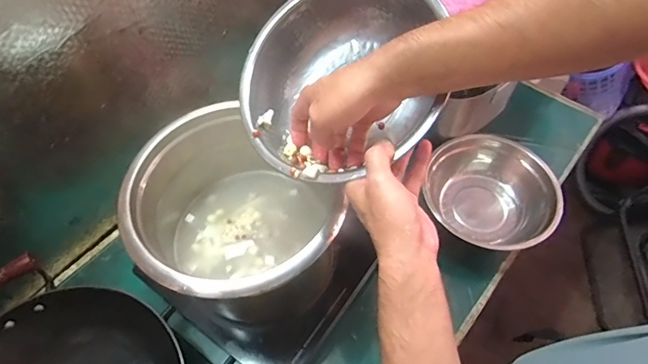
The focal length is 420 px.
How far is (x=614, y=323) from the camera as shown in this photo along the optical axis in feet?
5.35

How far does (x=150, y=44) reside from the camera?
64.1cm

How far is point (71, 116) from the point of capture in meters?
0.63

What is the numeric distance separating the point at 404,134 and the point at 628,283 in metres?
1.69

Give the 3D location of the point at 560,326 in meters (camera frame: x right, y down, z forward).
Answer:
(0.887, 0.543, 1.573)

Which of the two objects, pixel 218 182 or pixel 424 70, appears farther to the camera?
pixel 218 182

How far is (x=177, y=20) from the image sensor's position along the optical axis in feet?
2.15

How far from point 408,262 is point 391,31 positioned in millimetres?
270

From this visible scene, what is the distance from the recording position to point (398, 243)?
1.140 feet

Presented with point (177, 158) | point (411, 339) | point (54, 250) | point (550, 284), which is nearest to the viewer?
point (411, 339)

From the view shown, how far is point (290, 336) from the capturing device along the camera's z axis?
63.3 centimetres

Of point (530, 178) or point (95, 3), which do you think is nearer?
point (95, 3)

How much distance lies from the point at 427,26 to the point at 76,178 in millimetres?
630

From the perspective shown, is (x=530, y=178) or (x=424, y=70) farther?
(x=530, y=178)

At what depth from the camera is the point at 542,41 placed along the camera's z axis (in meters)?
0.30

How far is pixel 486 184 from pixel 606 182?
1.30m

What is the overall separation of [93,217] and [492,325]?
137.1cm

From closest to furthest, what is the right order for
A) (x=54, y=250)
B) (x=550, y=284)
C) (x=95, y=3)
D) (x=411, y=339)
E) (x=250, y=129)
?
1. (x=411, y=339)
2. (x=250, y=129)
3. (x=95, y=3)
4. (x=54, y=250)
5. (x=550, y=284)

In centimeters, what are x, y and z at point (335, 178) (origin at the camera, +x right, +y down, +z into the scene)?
(1.1, -0.3, 41.4)

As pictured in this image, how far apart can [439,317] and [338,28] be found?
34.2cm

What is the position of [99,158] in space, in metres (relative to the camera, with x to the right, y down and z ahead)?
(-0.381, -0.040, 0.713)

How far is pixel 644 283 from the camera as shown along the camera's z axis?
166.0 cm

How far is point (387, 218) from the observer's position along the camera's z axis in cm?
35.3
